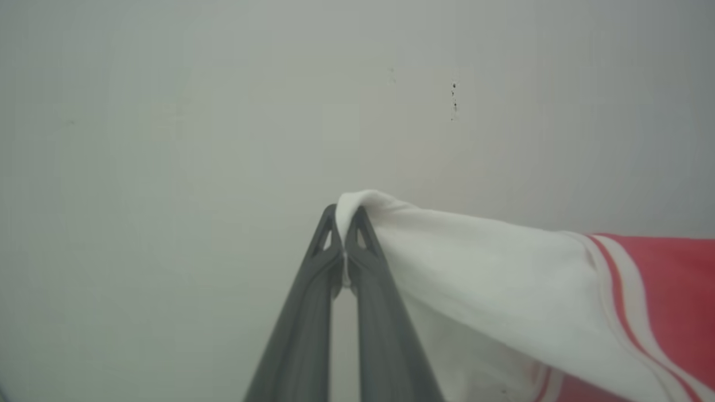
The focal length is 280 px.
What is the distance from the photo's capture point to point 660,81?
46.7 centimetres

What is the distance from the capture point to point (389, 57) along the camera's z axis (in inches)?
15.47

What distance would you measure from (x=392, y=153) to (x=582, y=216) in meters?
0.321

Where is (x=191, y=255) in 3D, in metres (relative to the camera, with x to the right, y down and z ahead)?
(-0.243, 0.080, 0.413)

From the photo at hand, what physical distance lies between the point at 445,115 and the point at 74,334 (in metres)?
0.660

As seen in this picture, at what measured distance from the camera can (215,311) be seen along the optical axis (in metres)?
0.432

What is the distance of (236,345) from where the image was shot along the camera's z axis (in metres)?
0.446

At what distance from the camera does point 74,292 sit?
0.411m

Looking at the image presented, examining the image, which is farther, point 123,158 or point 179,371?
point 179,371

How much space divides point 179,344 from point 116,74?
41.9cm

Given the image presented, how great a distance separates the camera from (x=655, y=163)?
1.417 feet

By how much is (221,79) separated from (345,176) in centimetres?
23.2

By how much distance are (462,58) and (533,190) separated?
0.742 feet

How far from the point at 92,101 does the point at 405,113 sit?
1.490 feet

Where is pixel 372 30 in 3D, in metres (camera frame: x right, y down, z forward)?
(0.021, -0.247, 0.398)

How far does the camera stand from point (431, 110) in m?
0.398

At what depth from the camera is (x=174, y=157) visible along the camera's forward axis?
389 millimetres

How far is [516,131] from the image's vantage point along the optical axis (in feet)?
1.341

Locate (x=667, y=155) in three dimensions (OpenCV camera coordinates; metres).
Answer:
(0.511, -0.074, 0.436)
